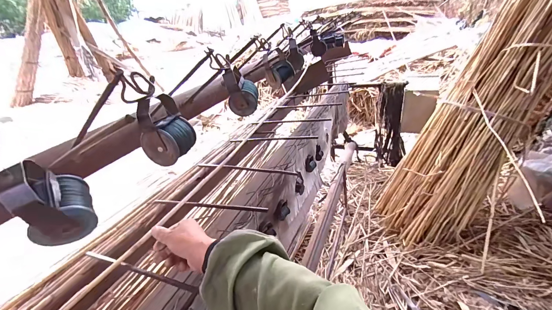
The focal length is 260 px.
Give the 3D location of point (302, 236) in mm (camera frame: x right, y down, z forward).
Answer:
(162, 491, 1558)

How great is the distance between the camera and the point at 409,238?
1.438 m

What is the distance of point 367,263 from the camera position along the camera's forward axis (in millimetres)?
1357

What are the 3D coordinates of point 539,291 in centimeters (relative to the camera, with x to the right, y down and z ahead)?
(109.0, 56.3, 106.7)

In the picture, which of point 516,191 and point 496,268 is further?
point 516,191

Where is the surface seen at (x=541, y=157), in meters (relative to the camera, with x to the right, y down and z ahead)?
(1.457, 0.013, 1.417)

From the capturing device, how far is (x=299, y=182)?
1.091 metres

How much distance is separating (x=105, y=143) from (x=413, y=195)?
1504 millimetres

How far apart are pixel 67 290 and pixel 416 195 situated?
1534mm

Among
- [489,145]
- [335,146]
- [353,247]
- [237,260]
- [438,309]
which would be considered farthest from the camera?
[335,146]

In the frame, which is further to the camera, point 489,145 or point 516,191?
point 516,191

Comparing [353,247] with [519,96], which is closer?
[519,96]

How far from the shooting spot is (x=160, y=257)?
41.6 cm

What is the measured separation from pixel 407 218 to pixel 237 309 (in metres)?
1.430

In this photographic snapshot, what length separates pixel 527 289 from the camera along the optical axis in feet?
3.547

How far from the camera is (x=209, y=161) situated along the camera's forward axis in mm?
752

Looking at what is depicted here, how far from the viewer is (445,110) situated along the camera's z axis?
4.521 ft

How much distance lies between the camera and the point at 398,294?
116.7 cm

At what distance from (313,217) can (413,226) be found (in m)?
0.597

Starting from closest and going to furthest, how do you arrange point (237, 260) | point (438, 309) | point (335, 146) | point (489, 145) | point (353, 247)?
point (237, 260)
point (438, 309)
point (489, 145)
point (353, 247)
point (335, 146)

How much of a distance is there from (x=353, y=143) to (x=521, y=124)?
3.278 ft

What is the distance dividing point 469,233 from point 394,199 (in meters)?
0.407

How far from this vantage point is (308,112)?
1.360 meters
